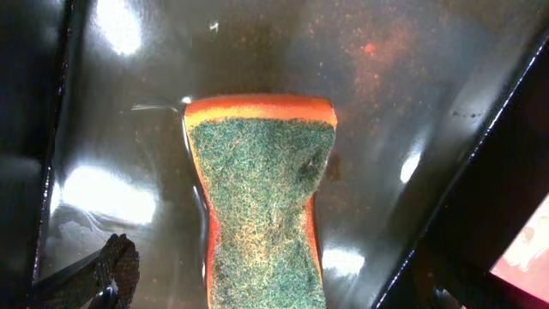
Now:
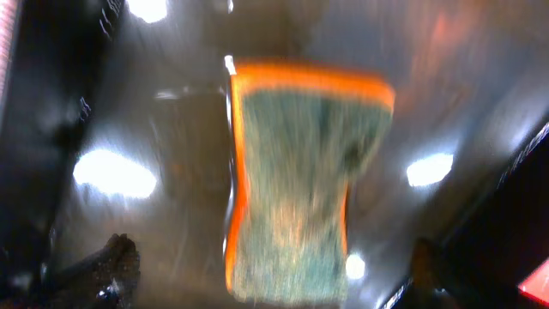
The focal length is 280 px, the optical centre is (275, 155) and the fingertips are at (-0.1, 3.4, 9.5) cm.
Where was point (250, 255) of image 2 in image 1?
[225, 277]
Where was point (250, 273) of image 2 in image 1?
[228, 295]
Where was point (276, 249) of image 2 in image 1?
[247, 270]
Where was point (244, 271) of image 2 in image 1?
[222, 294]
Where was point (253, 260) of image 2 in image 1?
[228, 282]
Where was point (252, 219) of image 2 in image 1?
[222, 242]
